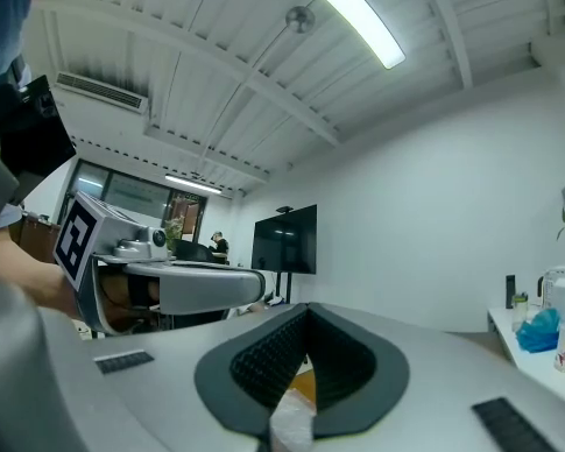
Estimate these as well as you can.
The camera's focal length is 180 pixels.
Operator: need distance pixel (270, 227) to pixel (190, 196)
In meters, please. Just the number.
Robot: 2.81
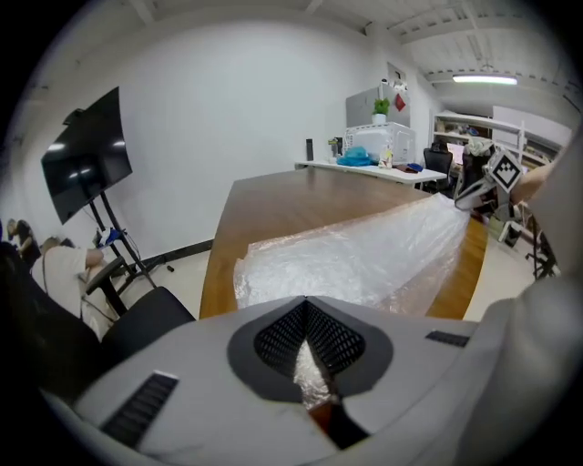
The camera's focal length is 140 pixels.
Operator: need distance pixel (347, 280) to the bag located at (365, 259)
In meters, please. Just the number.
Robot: 0.04
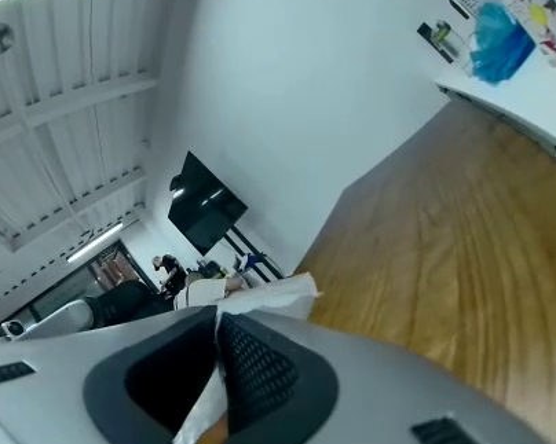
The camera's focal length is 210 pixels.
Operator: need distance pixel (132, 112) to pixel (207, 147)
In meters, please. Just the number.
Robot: 1.12
